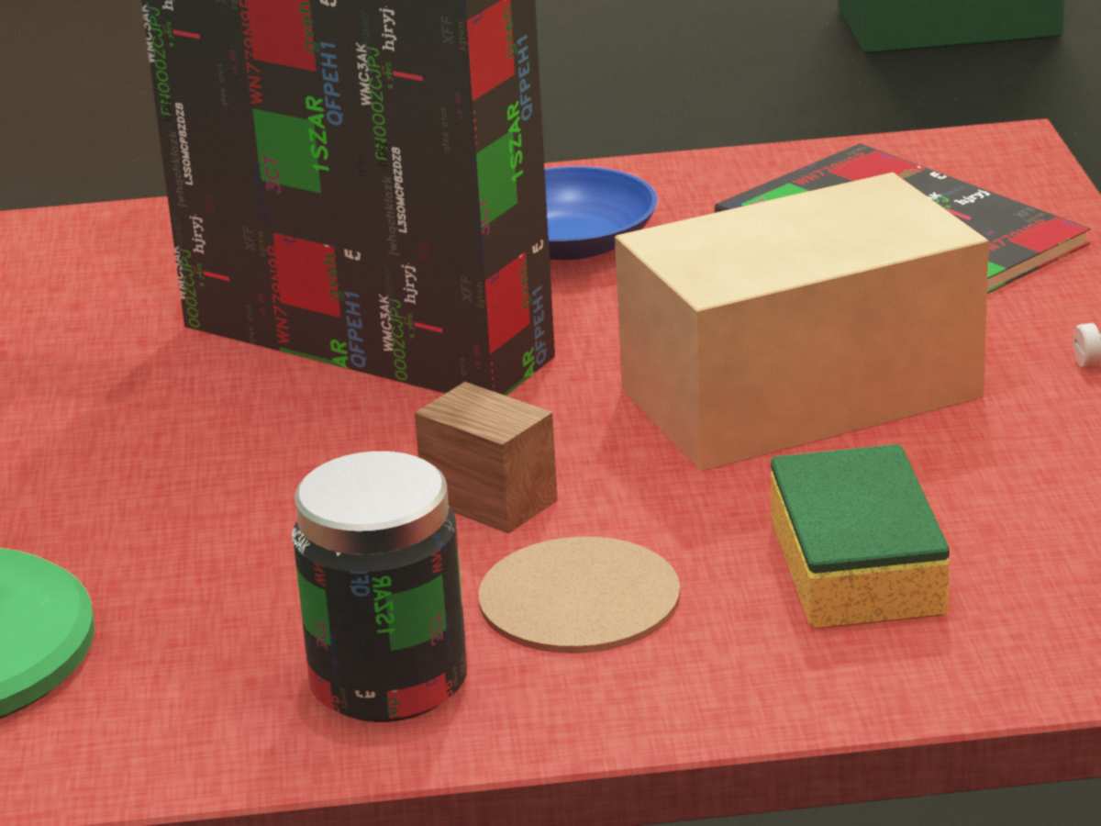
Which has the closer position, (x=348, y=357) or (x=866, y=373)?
(x=866, y=373)

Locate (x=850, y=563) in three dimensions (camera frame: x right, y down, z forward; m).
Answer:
(0.131, 0.066, 1.171)

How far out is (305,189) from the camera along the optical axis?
1.386 meters

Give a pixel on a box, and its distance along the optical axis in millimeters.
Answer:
[801, 318], 1297 millimeters

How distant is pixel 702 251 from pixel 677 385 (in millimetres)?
69

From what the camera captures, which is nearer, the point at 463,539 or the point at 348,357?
the point at 463,539

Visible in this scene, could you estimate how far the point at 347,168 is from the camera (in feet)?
4.476

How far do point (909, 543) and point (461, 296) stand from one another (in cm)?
29.7

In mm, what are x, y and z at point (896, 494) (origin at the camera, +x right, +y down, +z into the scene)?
(158, 37, 1217)

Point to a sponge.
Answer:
(859,536)

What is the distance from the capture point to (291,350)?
4.739 ft

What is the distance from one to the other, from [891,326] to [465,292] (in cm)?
21.6

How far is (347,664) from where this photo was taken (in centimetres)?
112.4

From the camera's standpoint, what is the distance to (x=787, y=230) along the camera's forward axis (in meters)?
1.343

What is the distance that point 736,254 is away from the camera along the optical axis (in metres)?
1.321

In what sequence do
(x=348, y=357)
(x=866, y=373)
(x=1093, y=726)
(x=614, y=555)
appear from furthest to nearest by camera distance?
1. (x=348, y=357)
2. (x=866, y=373)
3. (x=614, y=555)
4. (x=1093, y=726)

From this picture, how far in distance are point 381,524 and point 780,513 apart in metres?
0.228

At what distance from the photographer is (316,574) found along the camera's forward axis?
1.109 meters

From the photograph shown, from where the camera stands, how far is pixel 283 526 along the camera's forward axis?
128.9 centimetres
